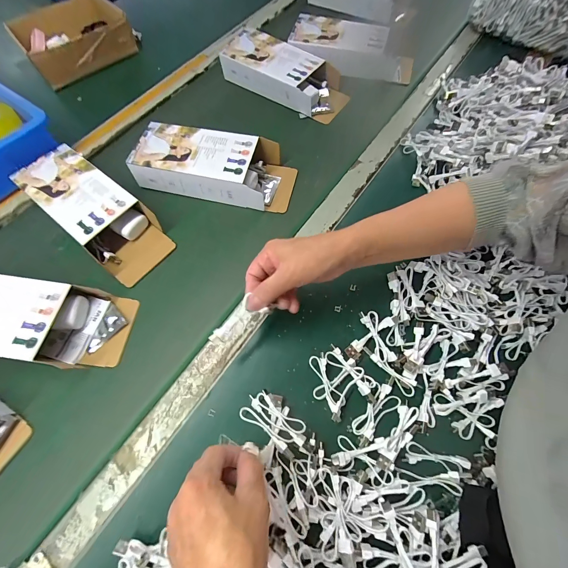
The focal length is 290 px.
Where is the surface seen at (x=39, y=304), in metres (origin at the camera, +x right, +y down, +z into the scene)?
(-0.300, 0.026, 0.351)

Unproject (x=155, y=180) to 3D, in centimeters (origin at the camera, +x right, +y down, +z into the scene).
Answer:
(-20.7, -16.7, 46.1)

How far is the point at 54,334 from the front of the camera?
381 millimetres

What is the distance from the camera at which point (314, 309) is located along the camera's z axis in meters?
0.387

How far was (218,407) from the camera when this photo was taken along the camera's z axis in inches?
13.34

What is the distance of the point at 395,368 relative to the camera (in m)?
0.346

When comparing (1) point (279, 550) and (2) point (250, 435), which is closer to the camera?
(1) point (279, 550)

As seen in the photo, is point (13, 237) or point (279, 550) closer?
point (279, 550)

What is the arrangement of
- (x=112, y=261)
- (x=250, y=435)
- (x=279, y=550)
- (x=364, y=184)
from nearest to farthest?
1. (x=279, y=550)
2. (x=250, y=435)
3. (x=112, y=261)
4. (x=364, y=184)

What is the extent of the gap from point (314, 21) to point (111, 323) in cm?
68.0

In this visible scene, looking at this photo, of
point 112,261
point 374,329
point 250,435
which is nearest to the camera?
point 250,435

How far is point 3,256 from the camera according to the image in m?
0.440

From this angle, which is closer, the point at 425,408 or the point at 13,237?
the point at 425,408

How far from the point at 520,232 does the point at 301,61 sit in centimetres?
48.4

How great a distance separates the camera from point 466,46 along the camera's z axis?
62.4 cm

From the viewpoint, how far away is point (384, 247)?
11.84 inches

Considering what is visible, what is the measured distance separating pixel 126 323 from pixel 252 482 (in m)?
0.271

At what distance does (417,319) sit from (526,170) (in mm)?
195

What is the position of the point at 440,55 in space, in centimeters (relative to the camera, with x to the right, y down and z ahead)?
(33.9, -49.6, 62.1)

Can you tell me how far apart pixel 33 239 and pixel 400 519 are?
0.619 m

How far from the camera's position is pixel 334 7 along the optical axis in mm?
686

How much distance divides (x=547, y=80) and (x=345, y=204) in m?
0.375

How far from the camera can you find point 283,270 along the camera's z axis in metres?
0.297
